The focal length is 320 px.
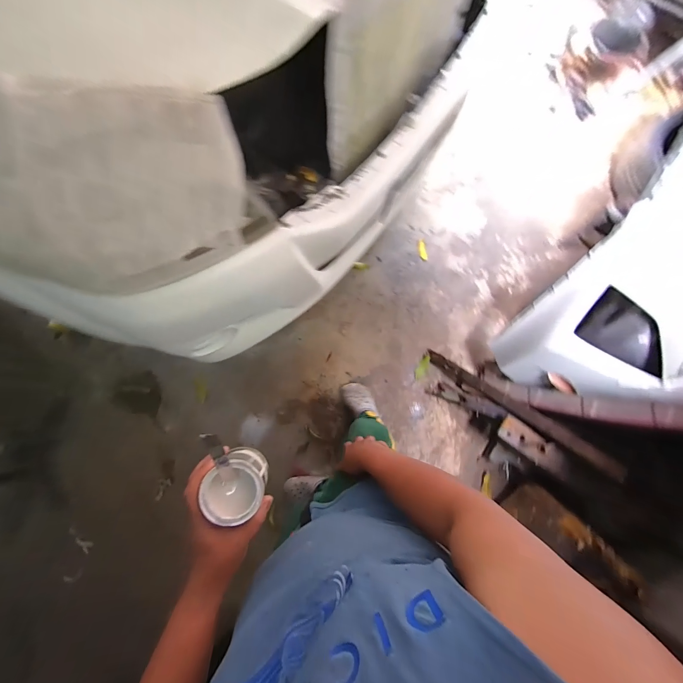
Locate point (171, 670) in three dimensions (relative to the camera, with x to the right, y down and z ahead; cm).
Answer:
(-18.2, 35.3, 33.9)

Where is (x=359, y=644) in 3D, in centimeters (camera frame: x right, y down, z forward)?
(1.3, 21.9, 22.8)

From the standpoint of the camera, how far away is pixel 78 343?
1.47 m

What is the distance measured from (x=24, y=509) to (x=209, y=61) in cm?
183.5

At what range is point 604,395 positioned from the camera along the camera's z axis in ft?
3.40

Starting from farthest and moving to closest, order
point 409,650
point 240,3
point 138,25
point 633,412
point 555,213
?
point 555,213
point 633,412
point 240,3
point 138,25
point 409,650

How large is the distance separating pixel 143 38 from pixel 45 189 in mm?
218

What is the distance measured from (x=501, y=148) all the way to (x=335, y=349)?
151.9cm

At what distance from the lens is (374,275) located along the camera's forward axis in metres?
1.58

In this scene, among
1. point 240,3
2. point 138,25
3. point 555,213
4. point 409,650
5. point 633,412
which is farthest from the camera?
point 555,213

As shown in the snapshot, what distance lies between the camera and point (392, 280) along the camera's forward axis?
1573mm

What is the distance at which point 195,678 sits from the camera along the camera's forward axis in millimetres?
344

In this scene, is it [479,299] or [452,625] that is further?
[479,299]

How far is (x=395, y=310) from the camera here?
61.01 inches

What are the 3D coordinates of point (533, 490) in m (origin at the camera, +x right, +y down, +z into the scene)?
(0.748, 0.578, 1.225)

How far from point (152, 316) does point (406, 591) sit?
2.038 feet

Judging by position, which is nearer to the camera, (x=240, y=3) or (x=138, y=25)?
(x=138, y=25)

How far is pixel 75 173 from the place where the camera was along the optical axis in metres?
0.40

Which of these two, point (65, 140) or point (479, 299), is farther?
point (479, 299)

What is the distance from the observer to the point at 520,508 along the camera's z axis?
47.91 inches

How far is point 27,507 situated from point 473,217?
2.47m

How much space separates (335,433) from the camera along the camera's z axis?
4.695 ft

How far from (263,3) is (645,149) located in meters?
2.02
